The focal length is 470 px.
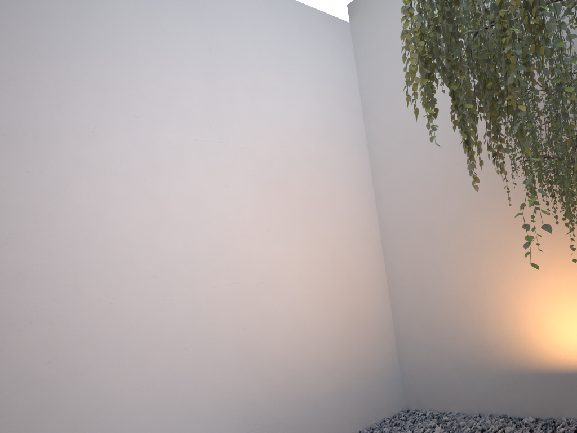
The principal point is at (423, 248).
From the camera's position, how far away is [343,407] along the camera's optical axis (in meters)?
3.30

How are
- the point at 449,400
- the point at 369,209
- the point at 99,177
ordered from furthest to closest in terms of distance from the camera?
the point at 369,209 → the point at 449,400 → the point at 99,177

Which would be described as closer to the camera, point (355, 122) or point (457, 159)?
point (457, 159)

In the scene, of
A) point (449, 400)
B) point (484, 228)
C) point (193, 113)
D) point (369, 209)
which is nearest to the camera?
point (193, 113)

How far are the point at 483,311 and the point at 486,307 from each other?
0.12 feet

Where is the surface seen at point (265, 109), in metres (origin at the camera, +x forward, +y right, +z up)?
(3.21, -1.08, 0.95)

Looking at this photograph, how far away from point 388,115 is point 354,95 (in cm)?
39

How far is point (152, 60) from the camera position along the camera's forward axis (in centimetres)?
269

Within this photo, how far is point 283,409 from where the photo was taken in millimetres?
2954

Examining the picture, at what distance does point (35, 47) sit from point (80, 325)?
4.44 ft

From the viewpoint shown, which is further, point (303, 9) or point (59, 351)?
point (303, 9)

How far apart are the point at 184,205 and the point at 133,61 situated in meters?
0.83

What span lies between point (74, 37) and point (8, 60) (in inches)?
13.1

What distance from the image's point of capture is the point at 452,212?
3387 millimetres

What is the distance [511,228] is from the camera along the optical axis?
3088 millimetres

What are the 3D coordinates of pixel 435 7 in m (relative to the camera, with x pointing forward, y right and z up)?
(1.47, 0.03, 0.75)

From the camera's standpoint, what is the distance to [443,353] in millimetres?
3489

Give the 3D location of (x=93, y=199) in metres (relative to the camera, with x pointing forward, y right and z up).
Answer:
(2.36, -1.64, 0.24)

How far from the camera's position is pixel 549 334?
2950mm

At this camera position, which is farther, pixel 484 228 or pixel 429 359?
pixel 429 359

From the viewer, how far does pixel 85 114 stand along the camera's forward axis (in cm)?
239

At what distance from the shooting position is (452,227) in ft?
11.1

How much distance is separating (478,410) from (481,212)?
1.38 m
